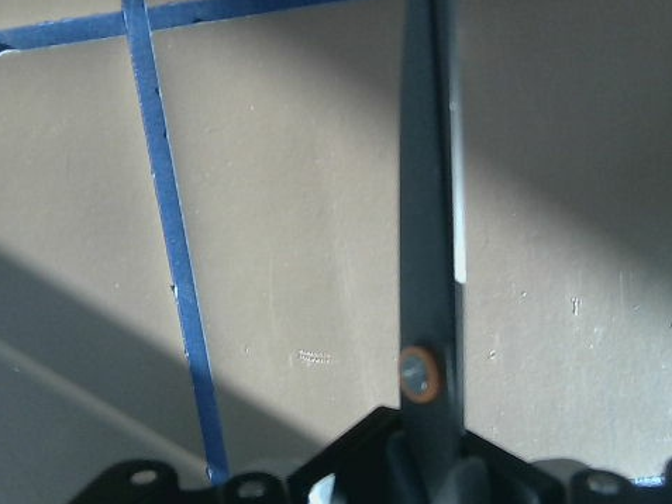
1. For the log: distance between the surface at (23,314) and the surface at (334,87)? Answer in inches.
Roughly 7.3 inches in a straight line.
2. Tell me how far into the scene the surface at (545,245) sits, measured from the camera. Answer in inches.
11.4 inches from the camera.
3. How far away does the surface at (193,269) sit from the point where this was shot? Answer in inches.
Roughly 12.2 inches.
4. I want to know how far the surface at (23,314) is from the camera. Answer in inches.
I'd estimate 12.7 inches.
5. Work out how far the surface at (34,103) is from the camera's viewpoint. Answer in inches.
The camera is 11.9 inches from the surface at (34,103).
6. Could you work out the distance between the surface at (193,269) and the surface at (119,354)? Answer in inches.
They're about 2.3 inches apart.
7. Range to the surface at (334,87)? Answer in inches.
Looks like 11.3 inches.
